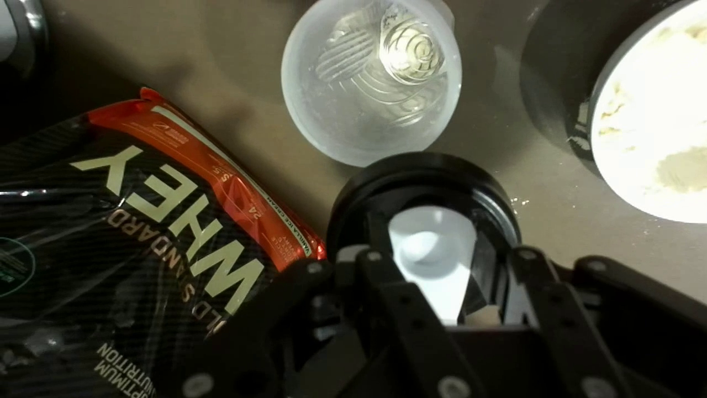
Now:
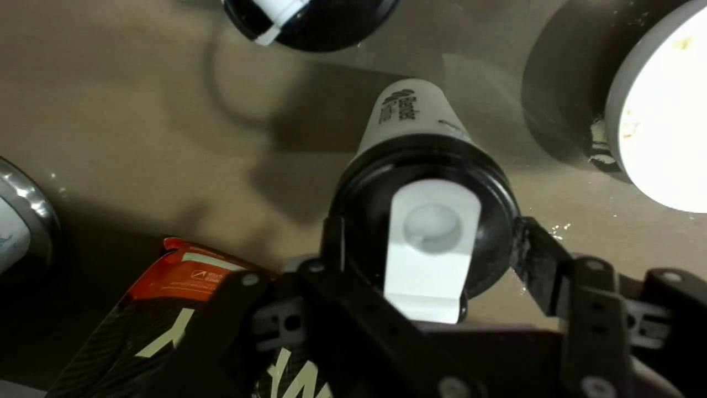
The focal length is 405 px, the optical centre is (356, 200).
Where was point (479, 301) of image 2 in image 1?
hidden
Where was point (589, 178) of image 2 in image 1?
[560, 159]
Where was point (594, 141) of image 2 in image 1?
[578, 121]
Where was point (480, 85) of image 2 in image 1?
[487, 25]
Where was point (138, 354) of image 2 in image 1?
[72, 164]
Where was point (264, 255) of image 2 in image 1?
[233, 137]
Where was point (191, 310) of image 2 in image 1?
[139, 150]
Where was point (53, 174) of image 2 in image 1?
out of view
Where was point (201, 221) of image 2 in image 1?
[182, 82]
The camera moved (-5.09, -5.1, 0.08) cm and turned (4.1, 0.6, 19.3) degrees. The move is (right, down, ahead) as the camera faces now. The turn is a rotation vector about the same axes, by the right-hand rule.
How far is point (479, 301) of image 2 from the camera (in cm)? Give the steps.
Same point in image 1: hidden, so can't triangulate
Estimated depth ≈ 46.9 cm
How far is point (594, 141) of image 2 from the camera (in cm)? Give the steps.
Same point in image 1: (578, 121)
Lens distortion: small
Without the rotation = (578, 121) rotated by (-4.1, -0.6, -19.3) degrees = (536, 84)
Parallax in x = 536 - 594 = -58 px
Pixels from centre = 536 - 356 = 180 px
Depth = (focal length · move right - pixels from centre · move ahead) / parallax = (405 · (-5.09) - 180 · 0.08) / (-58) = (-2061.45 - 14.4) / (-58) = -2075.85 / (-58) = 35.8 cm
